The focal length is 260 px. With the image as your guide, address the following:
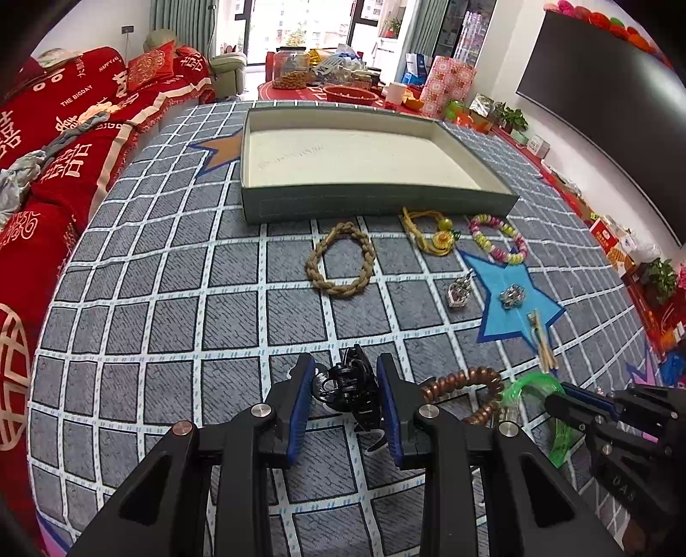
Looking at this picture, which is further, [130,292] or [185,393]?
[130,292]

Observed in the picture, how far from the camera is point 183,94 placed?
104.1cm

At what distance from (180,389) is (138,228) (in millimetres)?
155

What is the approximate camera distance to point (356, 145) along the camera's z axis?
296 mm

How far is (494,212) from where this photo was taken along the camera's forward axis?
256mm

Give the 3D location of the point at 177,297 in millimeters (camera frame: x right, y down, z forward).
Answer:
(-109, 3, 147)

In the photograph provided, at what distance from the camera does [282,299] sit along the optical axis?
159 millimetres

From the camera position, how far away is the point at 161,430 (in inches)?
3.98

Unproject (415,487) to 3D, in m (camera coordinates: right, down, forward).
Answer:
(0.036, 0.101, 0.107)

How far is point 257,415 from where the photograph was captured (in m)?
0.072

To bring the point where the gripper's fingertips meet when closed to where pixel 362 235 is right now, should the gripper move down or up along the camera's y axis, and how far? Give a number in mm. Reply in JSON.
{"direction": "up", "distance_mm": 78}

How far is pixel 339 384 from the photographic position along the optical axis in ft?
0.360

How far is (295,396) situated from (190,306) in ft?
0.340

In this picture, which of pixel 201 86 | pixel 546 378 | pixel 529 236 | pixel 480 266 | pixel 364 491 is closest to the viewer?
pixel 364 491

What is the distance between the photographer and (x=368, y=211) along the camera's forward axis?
0.214m

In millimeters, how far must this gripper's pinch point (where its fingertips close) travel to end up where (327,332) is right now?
27

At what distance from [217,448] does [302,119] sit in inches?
14.65

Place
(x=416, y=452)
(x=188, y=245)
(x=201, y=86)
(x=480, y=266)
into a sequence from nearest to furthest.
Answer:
(x=416, y=452)
(x=188, y=245)
(x=480, y=266)
(x=201, y=86)

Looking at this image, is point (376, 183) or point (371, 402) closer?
point (371, 402)

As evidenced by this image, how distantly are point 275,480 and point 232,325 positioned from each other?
8.9 cm

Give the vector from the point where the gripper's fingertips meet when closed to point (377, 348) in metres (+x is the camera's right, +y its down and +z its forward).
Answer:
(0.019, -0.002, 0.021)

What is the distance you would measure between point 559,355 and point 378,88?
1281 millimetres

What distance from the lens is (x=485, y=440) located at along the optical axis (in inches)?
2.49

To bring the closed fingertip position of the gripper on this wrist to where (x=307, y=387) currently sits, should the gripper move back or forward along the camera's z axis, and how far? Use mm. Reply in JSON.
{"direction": "back", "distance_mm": 31}

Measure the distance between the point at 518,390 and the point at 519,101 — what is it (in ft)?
9.037

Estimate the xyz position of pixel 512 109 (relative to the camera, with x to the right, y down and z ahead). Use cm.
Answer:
(157.5, -173.7, 166.9)

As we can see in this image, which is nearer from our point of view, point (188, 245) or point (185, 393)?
point (185, 393)
